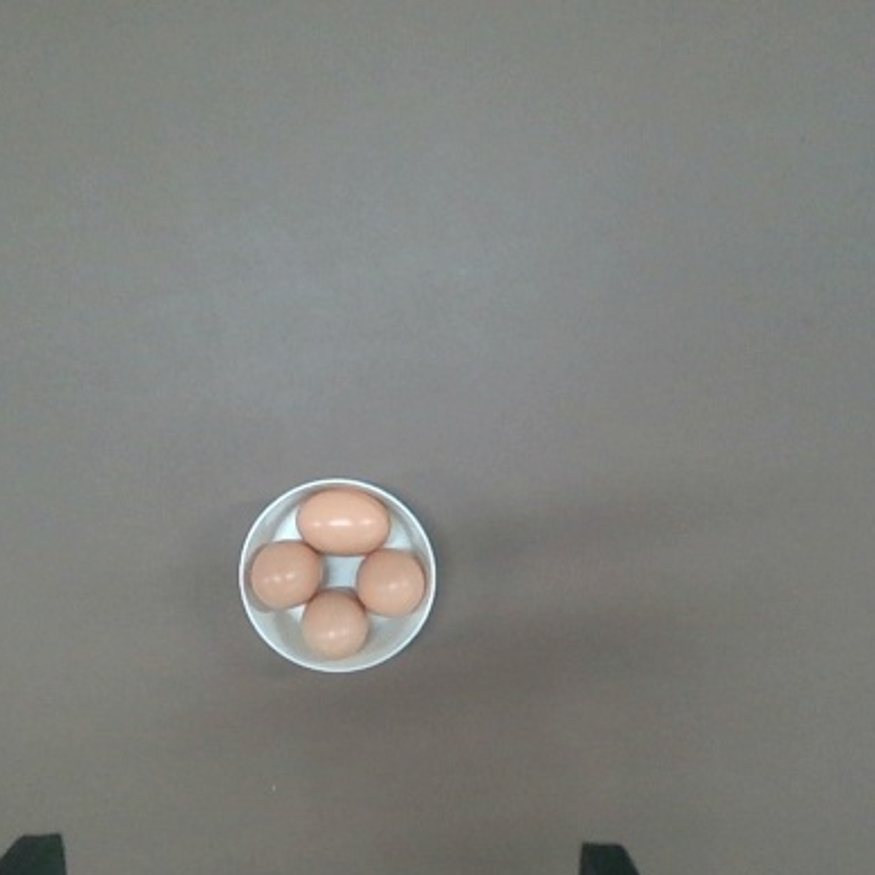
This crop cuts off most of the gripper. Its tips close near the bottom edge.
### State whether the brown egg located at (285, 573) appears left or right of the gripper. Return JSON.
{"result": "left"}

### Could you tell me how far to the left or right the white bowl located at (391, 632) is from the fingers in cm? Return JSON. Use signs: + is left.
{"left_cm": -1.6}

### In the gripper's frame of reference, is the brown egg located at (285, 573) up or down from the jaws' axis, and how much in cm? Return JSON. Positive means up.
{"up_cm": 0.1}

### Looking down the gripper's axis, how far ahead of the tips is the white bowl in cm? Return JSON.
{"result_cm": 37.4}

